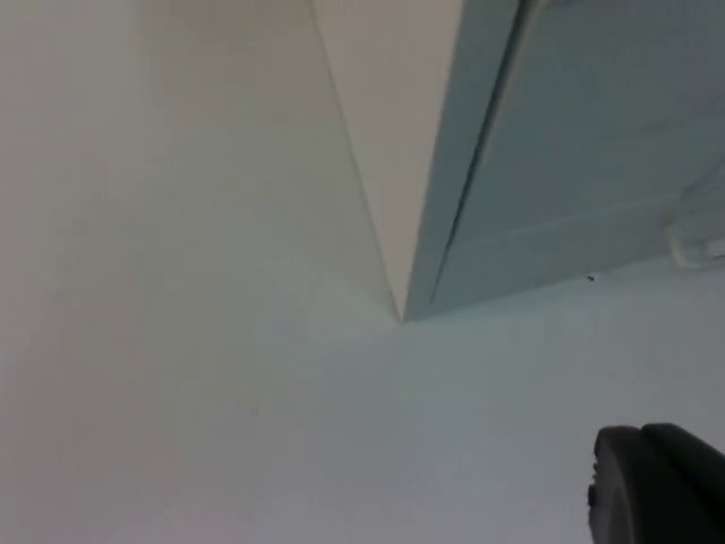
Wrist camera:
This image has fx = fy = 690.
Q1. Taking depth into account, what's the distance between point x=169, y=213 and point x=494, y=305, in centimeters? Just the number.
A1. 21.2

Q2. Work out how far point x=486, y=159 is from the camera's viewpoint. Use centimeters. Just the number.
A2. 23.6

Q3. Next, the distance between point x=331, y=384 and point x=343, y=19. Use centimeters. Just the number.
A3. 19.9

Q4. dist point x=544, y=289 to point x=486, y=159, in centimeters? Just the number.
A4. 20.5

